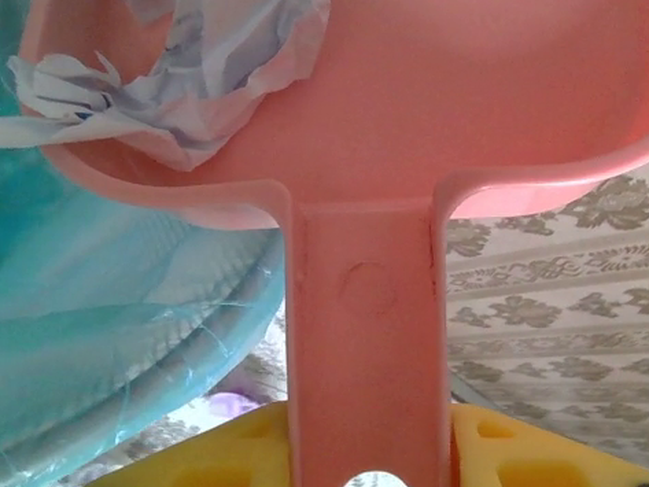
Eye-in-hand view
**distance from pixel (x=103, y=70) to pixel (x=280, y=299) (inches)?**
about 3.1 inches

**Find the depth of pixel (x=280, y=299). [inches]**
about 6.4 inches

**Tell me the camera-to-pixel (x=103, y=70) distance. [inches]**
about 4.8 inches

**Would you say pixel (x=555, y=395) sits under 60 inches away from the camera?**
yes

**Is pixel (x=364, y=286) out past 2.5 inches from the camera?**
yes

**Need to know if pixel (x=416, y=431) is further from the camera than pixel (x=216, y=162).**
no

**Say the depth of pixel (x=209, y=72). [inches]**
about 4.7 inches

